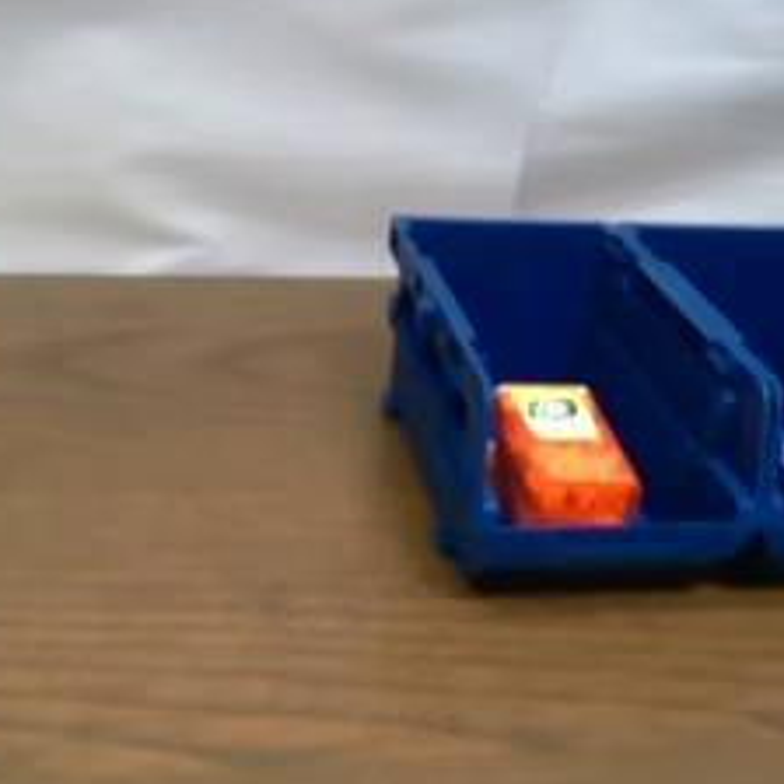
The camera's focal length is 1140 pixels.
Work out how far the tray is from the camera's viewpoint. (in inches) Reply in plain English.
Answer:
The tray sits about 15.2 inches away.
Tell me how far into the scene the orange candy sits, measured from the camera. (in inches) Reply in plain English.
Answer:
Maybe 15.7 inches.
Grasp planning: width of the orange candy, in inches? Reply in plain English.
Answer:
The orange candy: about 1.8 inches.
